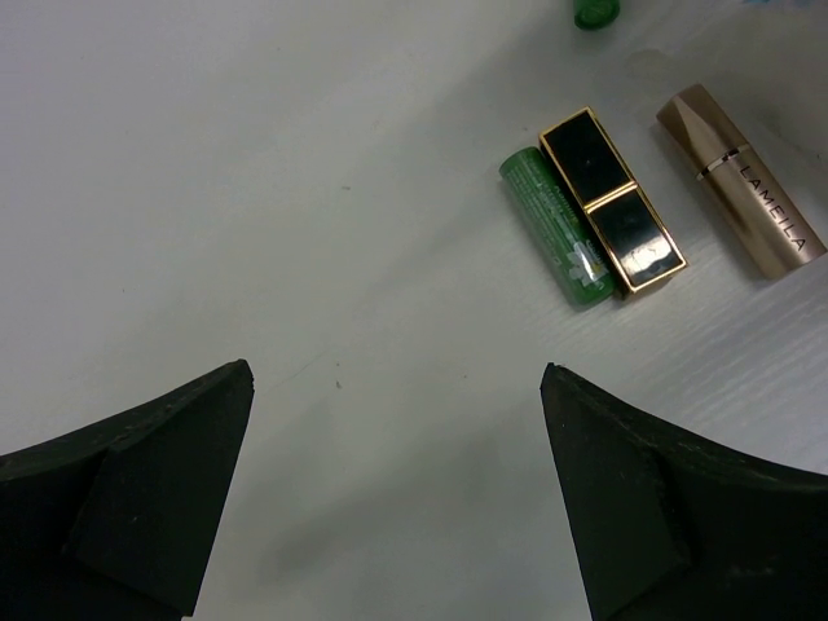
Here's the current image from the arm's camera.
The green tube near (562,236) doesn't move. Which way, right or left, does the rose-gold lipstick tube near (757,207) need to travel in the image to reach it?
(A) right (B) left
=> B
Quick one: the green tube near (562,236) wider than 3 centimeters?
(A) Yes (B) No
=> B
